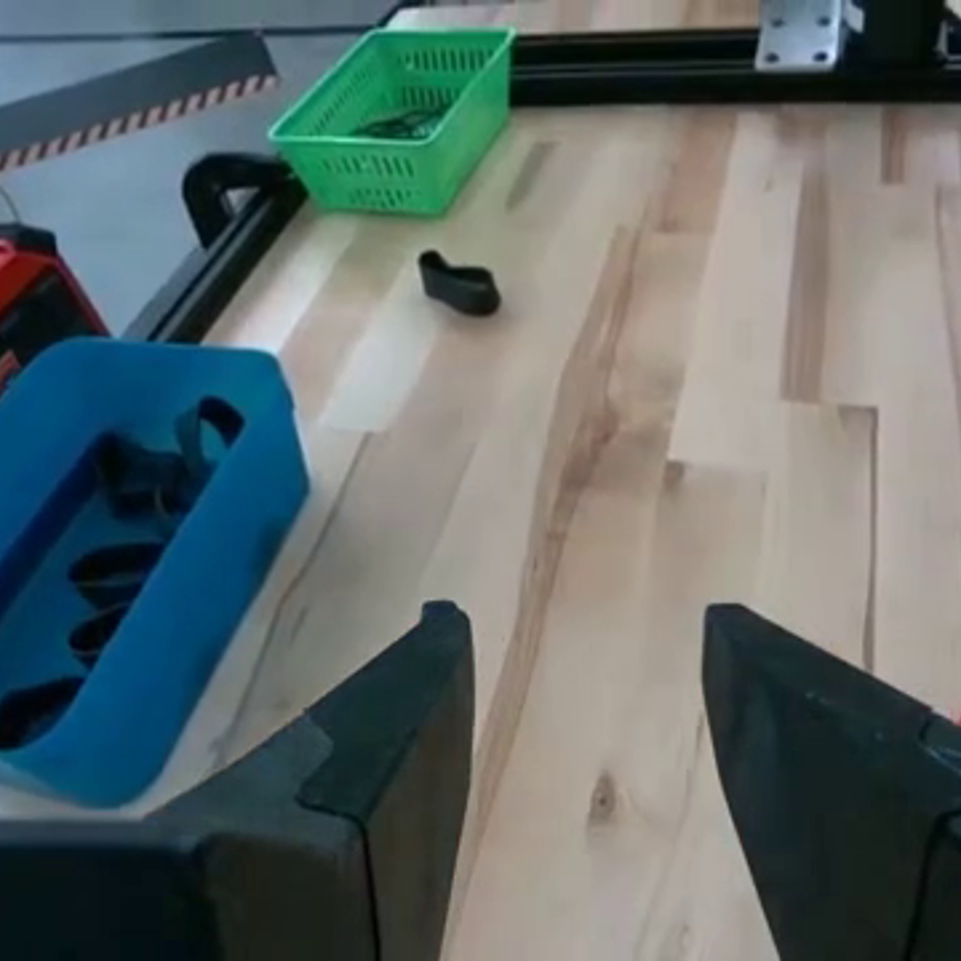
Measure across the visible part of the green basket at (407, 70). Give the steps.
Physical size ≈ 14.6 cm
Edges: (276, 122), (503, 122)
Size in the image = 503 − 276 = 227 px
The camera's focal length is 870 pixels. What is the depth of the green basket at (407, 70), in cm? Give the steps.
Distance from the camera = focal length × physical size ÷ size in the image = 870 × 14.6 ÷ 227 = 56.0 cm
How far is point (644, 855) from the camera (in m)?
0.275
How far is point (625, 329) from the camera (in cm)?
44.2
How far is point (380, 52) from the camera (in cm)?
60.5
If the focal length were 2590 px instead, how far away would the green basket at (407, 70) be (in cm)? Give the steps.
Distance from the camera = focal length × physical size ÷ size in the image = 2590 × 14.6 ÷ 227 = 166.6 cm
